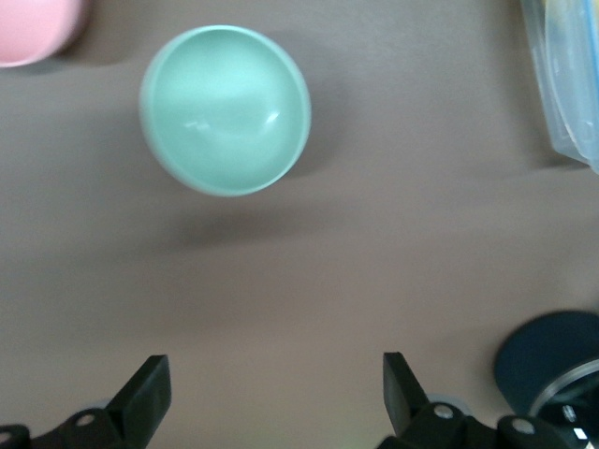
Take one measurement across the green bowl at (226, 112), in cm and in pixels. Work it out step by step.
Actual size: about 14.2 cm
Edges: (225, 25), (225, 195)
Size in the image = 195 - 25 = 170 px
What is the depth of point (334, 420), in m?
0.503
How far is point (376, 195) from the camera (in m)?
0.374
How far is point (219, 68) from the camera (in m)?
0.319
